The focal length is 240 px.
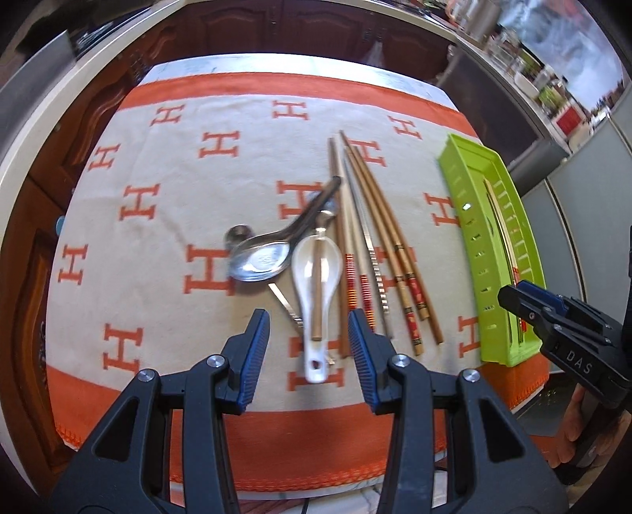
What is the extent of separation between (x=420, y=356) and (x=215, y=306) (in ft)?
0.622

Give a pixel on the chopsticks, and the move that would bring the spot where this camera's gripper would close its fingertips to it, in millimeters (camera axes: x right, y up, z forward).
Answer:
[372,253], offset (59, 30, 93)

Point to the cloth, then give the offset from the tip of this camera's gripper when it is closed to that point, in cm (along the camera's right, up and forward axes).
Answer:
(166, 206), offset (-14.3, 7.7, 8.1)

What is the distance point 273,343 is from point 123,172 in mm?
258

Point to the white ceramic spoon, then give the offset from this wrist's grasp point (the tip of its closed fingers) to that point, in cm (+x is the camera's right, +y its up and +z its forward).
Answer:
(316,277), offset (0.6, 1.1, 6.8)

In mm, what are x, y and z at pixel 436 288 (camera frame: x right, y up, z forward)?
(131, -42, 224)

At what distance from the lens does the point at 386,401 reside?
0.207ft

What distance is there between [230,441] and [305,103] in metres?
0.399

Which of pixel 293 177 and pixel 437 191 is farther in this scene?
pixel 437 191

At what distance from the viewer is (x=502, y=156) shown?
0.576 meters

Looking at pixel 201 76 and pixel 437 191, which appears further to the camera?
pixel 201 76

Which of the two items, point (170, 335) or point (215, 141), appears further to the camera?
point (215, 141)

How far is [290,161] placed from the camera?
25.4cm

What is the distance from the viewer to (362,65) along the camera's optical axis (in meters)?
0.401

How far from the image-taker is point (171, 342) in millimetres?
167

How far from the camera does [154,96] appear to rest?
0.904 feet

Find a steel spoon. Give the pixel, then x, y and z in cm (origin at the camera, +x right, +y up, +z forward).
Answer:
(263, 261), at (-3.7, -1.1, 19.3)

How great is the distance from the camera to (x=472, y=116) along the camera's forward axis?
67.5 centimetres

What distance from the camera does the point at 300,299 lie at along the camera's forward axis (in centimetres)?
20.1

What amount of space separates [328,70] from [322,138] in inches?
8.45

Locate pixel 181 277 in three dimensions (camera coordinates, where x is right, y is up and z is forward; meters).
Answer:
(-0.112, -0.026, 0.189)
